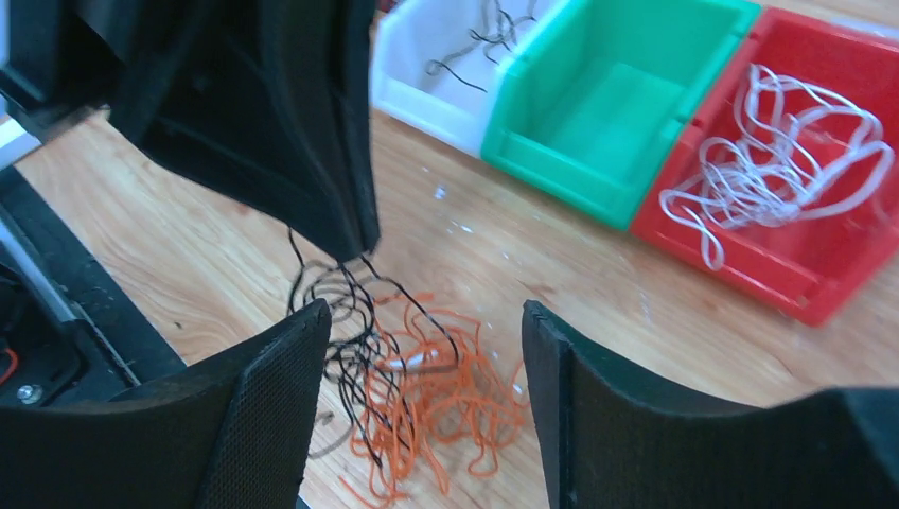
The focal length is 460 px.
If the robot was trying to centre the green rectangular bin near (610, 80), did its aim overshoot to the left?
yes
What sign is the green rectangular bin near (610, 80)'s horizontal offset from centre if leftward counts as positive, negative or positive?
negative
